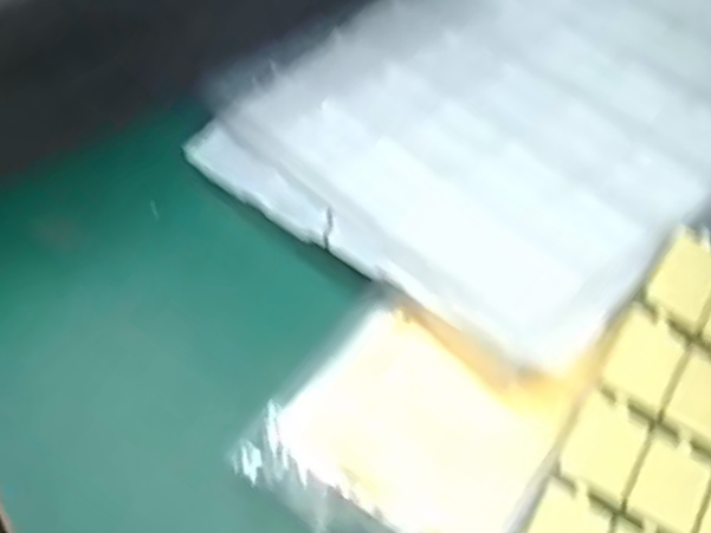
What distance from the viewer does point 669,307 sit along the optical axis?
37.4 centimetres

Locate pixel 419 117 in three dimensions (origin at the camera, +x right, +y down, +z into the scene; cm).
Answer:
(3.2, -7.4, 44.5)

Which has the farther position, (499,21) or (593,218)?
(499,21)

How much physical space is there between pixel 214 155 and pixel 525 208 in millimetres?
155

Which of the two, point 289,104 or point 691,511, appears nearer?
point 691,511

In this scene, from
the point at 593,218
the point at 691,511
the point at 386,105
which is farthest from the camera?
the point at 386,105

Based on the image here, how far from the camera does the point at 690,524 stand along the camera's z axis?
338 mm

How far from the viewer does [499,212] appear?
40.4 cm

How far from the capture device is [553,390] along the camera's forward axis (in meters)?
0.357

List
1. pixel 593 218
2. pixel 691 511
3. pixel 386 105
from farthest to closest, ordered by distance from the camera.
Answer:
1. pixel 386 105
2. pixel 593 218
3. pixel 691 511

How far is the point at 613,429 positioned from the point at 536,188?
11.8 centimetres

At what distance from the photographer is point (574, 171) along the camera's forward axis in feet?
1.363

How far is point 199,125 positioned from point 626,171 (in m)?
0.210

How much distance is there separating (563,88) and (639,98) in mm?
37

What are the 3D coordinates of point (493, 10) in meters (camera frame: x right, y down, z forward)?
(0.076, -0.140, 0.497)

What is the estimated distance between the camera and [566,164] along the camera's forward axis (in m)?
0.419

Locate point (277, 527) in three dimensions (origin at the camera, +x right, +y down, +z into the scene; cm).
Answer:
(-3.1, 10.3, 34.4)

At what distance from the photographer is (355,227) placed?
0.404 m

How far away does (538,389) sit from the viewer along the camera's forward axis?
1.174 feet

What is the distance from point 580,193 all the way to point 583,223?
18mm

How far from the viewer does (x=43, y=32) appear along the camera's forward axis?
413 mm

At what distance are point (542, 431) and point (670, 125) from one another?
0.174m

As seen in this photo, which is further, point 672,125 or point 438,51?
point 438,51
